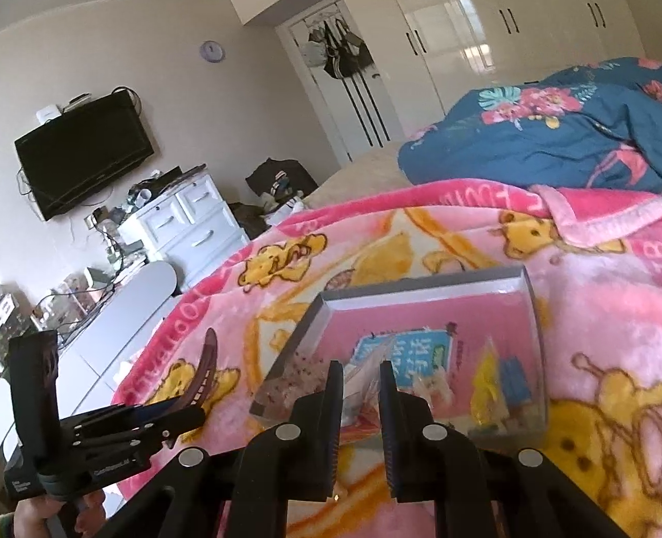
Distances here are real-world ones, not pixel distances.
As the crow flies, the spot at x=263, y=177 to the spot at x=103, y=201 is 126 cm.
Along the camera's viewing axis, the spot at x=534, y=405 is 21 cm out.
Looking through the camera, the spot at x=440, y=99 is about 223 cm away.
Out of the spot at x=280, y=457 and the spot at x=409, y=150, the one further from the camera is the spot at x=409, y=150.
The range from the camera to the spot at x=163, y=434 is 18 cm.
